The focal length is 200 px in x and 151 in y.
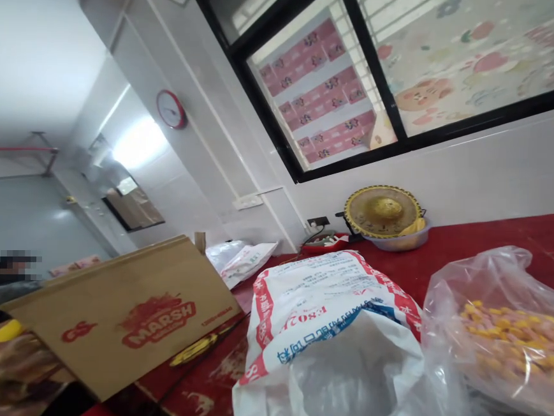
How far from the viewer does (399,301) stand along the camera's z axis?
538 mm

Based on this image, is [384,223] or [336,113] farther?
[336,113]

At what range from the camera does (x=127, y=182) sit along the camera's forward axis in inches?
230.61

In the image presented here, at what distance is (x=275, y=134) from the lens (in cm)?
139.2

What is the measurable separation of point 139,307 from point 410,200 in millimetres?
1373

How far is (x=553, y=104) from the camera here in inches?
23.90

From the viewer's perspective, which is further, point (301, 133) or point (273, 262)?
point (273, 262)

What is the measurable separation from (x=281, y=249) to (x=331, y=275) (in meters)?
0.813

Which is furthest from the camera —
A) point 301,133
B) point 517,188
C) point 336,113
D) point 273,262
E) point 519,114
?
point 273,262

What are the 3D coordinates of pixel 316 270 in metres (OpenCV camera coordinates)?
(0.168, 0.344, 0.810)

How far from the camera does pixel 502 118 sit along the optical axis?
709 mm

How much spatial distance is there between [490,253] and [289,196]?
4.072 ft

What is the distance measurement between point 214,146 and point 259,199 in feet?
1.831

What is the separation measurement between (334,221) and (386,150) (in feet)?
2.305

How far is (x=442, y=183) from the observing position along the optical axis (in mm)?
906

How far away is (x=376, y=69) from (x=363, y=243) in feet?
3.940

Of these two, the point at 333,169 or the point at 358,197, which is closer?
the point at 358,197

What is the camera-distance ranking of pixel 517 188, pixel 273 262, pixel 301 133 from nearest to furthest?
pixel 517 188
pixel 301 133
pixel 273 262

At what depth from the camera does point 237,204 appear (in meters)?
1.600

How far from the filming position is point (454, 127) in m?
0.817

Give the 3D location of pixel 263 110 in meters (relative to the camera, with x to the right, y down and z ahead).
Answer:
(-0.079, -0.864, 1.350)

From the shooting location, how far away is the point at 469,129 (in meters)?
0.788

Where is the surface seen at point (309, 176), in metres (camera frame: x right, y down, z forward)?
(0.240, -0.306, 1.417)
